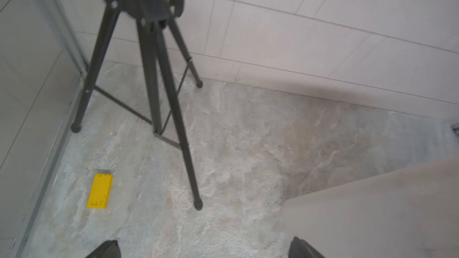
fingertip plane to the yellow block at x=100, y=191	8.1in
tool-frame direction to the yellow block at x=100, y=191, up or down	down
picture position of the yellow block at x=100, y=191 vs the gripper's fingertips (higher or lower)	higher
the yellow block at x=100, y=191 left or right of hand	left
